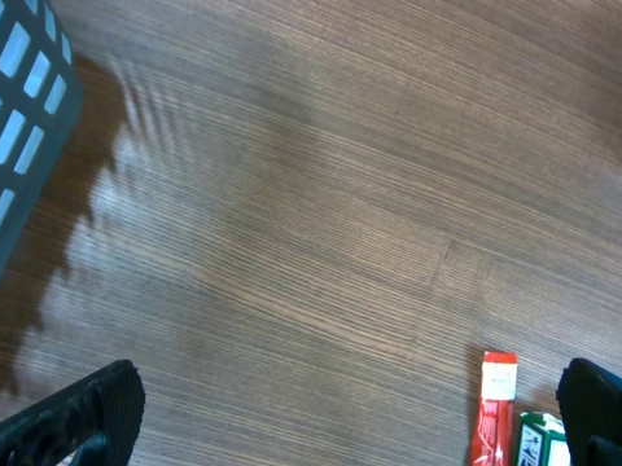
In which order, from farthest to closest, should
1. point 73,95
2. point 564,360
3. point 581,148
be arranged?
point 581,148 > point 564,360 > point 73,95

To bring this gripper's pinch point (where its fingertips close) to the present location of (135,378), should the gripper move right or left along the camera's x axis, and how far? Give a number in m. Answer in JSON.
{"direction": "left", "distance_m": 0.048}

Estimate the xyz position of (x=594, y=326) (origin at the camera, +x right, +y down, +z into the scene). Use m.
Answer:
(0.223, 0.074, 0.309)

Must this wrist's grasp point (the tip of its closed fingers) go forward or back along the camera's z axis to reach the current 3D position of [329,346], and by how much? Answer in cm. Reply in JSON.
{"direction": "forward", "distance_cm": 19.7}

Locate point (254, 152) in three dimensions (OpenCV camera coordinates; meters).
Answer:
(-0.039, -0.058, 0.307)

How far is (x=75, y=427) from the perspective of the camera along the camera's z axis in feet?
0.26

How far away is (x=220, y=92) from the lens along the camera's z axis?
1.019ft

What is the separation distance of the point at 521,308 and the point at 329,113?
0.21m

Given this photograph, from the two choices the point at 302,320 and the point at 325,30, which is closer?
the point at 302,320

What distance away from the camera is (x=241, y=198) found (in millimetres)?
302

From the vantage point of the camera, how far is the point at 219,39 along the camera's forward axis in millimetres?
315

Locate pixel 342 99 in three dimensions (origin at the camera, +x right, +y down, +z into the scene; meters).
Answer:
(0.024, -0.101, 0.317)

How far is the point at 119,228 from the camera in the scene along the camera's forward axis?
29.3 cm

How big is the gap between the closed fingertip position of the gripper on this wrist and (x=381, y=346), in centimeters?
20.9

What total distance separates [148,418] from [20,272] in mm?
124

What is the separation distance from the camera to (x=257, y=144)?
1.009 ft

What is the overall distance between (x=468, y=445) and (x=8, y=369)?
306 mm

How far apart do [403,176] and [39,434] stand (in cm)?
27.7

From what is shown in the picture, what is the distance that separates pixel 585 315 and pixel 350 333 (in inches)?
7.40

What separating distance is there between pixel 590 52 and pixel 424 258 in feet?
0.79

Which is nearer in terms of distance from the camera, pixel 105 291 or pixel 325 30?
pixel 105 291

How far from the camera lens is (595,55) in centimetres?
34.1

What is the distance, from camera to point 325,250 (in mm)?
301

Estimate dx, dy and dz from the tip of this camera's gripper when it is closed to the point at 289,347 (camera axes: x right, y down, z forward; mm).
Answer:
(-23, 44, 195)

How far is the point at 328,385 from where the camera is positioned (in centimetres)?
28.8

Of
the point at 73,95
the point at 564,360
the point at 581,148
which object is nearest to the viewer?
the point at 73,95
